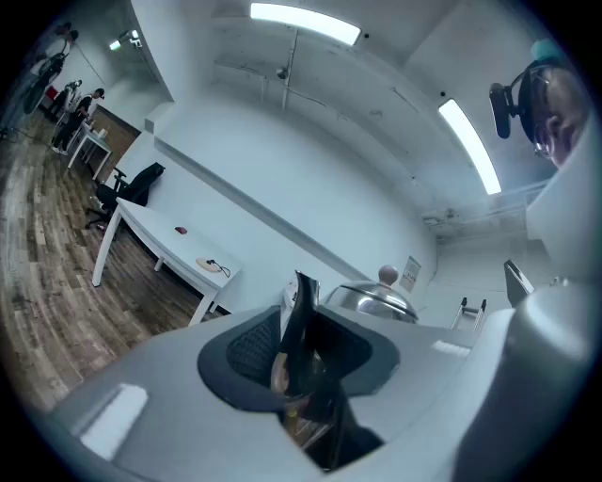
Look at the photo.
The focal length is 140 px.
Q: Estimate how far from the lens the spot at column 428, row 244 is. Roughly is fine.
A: 226 centimetres
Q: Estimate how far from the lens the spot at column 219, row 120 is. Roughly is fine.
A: 162 centimetres
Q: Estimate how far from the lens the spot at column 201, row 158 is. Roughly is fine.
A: 154 centimetres
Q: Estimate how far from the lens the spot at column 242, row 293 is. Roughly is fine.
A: 168 centimetres
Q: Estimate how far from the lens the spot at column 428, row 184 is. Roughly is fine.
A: 175 centimetres
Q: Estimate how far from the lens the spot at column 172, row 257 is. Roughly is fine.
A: 64 centimetres
